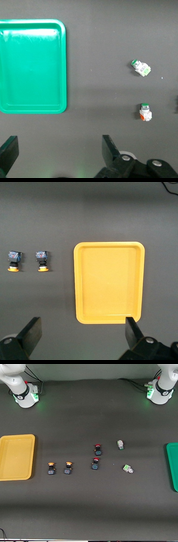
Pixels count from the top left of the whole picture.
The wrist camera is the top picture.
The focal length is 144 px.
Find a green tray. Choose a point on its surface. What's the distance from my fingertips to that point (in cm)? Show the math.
Where the fingertips would meet: pixel (60, 144), depth ≈ 16.4 cm
Green tray: pixel (26, 66), depth ≈ 53.0 cm
Forward = object depth - fingertip depth = 53.0 - 16.4 = 36.6 cm
Right of the fingertips ≈ -15.1 cm
Down from the fingertips ≈ -15.0 cm
Distance = √(forward² + right² + down²) = √(36.6² + (-15.1)² + (-15.0)²) = 42.3 cm
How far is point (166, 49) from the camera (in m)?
0.51
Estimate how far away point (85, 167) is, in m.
0.65
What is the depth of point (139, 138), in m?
0.60
